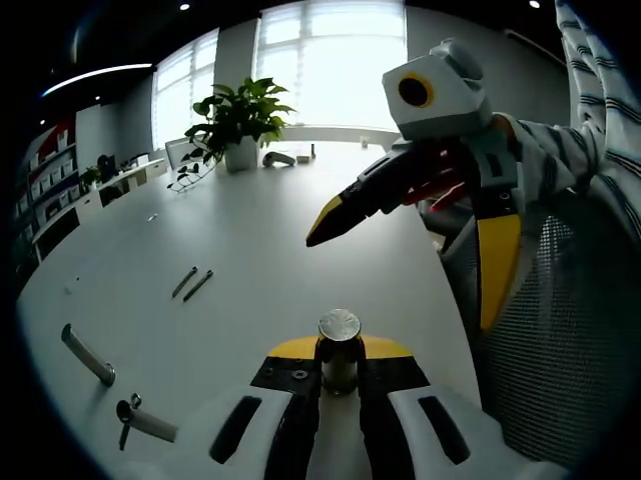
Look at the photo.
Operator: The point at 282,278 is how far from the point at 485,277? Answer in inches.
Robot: 7.6 inches.
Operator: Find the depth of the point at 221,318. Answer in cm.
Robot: 16.7 centimetres.
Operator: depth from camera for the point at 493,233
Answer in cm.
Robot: 7.1 centimetres.
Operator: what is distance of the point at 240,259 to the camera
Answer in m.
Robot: 0.244 metres.
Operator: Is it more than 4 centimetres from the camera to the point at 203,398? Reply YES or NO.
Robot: YES.
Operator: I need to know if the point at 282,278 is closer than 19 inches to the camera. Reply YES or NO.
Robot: YES.
